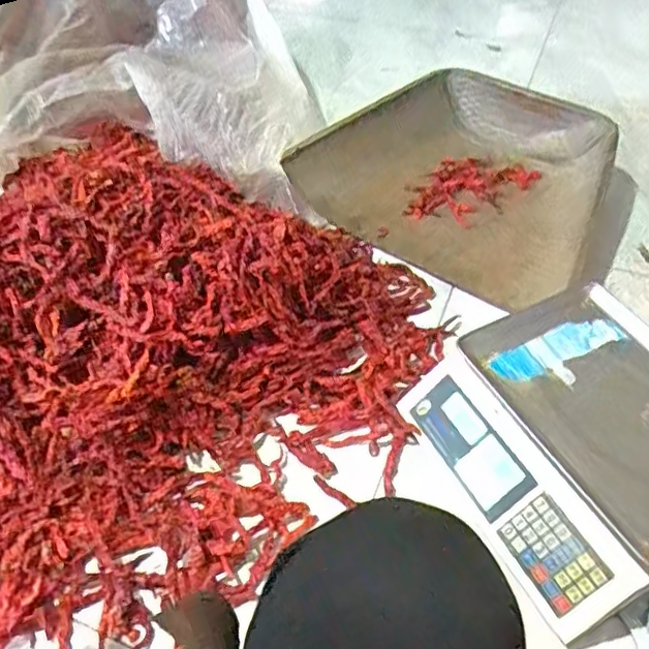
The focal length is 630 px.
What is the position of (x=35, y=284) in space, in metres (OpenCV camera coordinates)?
(-0.387, -0.053, 0.829)

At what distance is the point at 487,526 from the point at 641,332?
1.089 feet

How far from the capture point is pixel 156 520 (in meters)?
0.75

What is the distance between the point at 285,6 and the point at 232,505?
4.042 feet

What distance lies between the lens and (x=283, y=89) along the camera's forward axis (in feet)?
3.95

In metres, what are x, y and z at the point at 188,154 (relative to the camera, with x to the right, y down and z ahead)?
(-0.260, -0.325, 1.187)

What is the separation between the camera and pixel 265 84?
3.847 feet

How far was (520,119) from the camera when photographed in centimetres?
118.7

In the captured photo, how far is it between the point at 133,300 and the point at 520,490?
21.20 inches

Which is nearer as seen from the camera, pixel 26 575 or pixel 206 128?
pixel 26 575

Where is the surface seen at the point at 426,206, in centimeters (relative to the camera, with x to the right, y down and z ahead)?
(18.4, -21.4, 113.5)

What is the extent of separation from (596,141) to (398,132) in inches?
14.13

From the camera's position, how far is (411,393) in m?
0.83

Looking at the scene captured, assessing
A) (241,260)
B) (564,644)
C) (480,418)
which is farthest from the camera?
(241,260)

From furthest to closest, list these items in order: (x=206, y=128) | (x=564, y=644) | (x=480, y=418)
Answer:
1. (x=206, y=128)
2. (x=480, y=418)
3. (x=564, y=644)

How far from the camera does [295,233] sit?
3.150ft

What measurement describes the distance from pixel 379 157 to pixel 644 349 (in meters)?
0.64

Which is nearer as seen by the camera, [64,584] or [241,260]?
[64,584]

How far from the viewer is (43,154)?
1.20m

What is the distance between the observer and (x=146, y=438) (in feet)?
2.58

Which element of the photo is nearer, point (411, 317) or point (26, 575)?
point (26, 575)

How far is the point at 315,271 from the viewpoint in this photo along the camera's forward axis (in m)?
0.94

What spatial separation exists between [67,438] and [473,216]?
75.3cm
